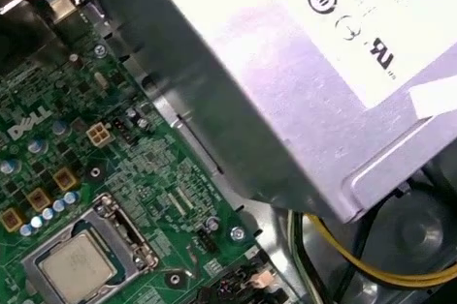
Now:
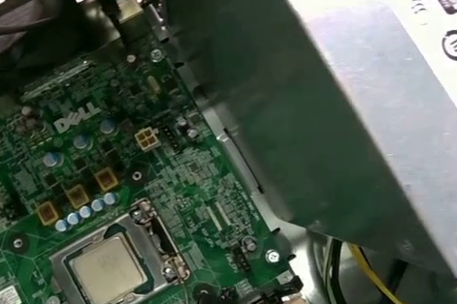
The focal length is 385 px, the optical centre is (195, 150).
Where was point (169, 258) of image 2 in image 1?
[137, 247]
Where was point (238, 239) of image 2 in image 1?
[202, 221]
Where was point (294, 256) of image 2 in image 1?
[261, 231]
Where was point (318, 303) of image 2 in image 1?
[289, 274]
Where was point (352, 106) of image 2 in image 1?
[227, 71]
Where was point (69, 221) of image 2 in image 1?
[33, 225]
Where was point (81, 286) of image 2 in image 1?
[54, 286]
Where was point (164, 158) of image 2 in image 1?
[120, 151]
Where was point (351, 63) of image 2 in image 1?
[222, 30]
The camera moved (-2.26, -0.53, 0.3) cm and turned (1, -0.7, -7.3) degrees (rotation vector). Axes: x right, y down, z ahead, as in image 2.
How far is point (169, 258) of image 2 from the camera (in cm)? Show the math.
Match in image 1: (137, 247)
Lens distortion: small
With the camera's turn undone = (137, 247) rotated by (-1, 0.7, 7.3) degrees = (129, 246)
Disparity in x = 129 - 169 = -40 px
Pixels from centre = 129 - 195 = -66 px
Depth = (focal length * move right - pixels from centre * move ahead) / disparity = (385 * (-2.26) - (-66) * 0.3) / (-40) = (-870.1 - (-19.8)) / (-40) = -850.3 / (-40) = 21.3 cm
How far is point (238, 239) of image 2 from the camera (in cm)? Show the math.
Match in image 1: (202, 221)
Lens distortion: small
With the camera's turn undone = (202, 221) rotated by (-1, 0.7, 7.3) degrees = (197, 229)
Disparity in x = 197 - 238 = -41 px
Pixels from centre = 197 - 195 = 2 px
Depth = (focal length * move right - pixels from centre * move ahead) / disparity = (385 * (-2.26) - 2 * 0.3) / (-41) = (-870.1 - 0.6) / (-41) = -870.7 / (-41) = 21.2 cm
